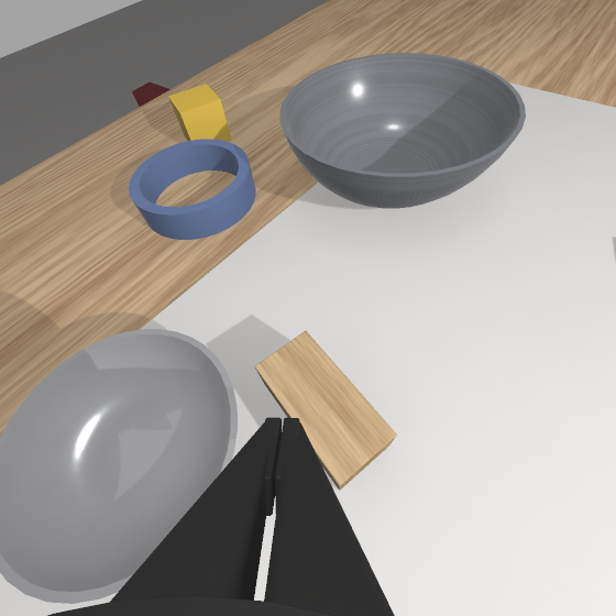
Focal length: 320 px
proximity winner the bowl located at (110, 461) vs point (432, 141)	the bowl located at (110, 461)
camera-to-point (395, 143) distance	274 mm
depth at the block located at (326, 408)	138 mm
depth to point (61, 441)	156 mm
depth separation point (606, 528) to point (410, 151)	138 mm
